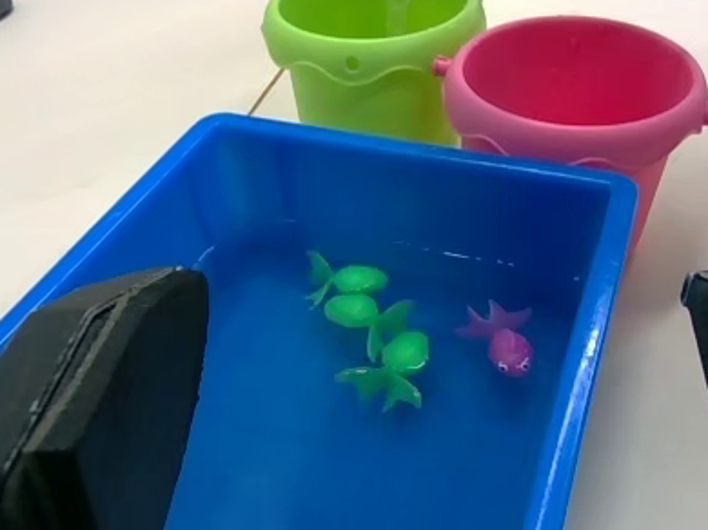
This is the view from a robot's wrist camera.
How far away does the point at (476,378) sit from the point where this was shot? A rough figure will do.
About 0.29 meters.
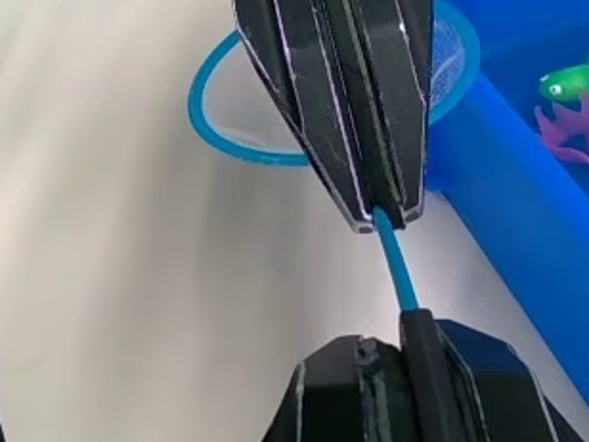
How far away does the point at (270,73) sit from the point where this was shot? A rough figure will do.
About 0.12 meters.
